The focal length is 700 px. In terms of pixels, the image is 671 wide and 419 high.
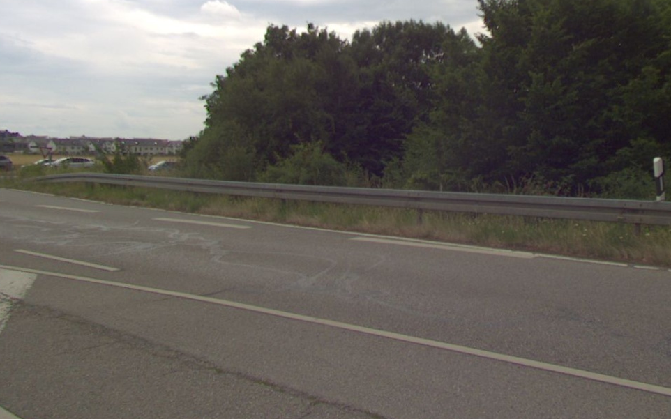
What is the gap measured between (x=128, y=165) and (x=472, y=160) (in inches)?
564

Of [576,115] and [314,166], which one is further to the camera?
[314,166]

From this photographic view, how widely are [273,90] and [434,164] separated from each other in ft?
28.8

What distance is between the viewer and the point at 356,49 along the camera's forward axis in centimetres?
3714

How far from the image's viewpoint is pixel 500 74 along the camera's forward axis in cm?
1735

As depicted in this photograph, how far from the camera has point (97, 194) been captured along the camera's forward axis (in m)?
23.1

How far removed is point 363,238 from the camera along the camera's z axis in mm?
11398

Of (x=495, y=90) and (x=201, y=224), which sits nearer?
(x=201, y=224)

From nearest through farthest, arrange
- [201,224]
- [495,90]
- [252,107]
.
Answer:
[201,224], [495,90], [252,107]

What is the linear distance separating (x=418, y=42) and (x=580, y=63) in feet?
70.9

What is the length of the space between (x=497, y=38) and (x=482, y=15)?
1698 mm

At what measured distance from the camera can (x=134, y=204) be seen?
19.4 metres

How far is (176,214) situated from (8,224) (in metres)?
3.57

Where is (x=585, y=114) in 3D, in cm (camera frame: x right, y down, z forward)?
(617, -225, 1672)

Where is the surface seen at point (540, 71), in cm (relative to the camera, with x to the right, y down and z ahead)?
(515, -337, 1703)

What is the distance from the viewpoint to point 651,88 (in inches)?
615

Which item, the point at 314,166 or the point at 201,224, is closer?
the point at 201,224

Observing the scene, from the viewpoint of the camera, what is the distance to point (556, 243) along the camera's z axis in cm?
972

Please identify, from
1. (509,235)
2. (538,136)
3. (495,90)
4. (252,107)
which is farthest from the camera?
(252,107)

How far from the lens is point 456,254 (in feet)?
31.0

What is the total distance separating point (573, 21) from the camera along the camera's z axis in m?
17.6

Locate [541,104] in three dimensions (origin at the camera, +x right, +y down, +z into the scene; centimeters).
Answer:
(487, -241, 1603)

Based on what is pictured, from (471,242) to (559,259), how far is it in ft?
5.80
